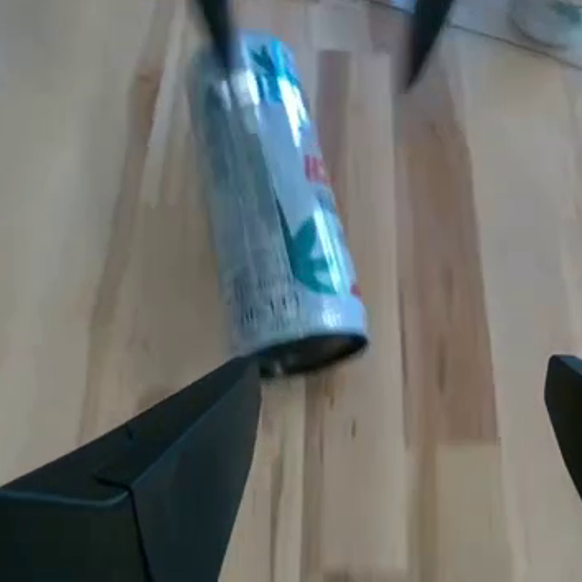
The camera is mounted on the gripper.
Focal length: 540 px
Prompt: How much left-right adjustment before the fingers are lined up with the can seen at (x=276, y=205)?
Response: Left 1.7 inches.

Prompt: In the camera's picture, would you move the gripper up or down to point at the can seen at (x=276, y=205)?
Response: Up.

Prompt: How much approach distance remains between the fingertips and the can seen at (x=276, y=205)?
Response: 4.4 inches.

